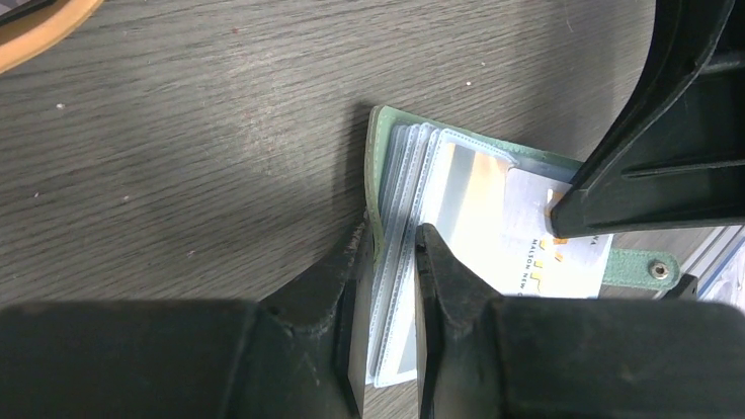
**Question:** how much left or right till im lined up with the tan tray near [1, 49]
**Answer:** Just about 5.2 cm to the left.

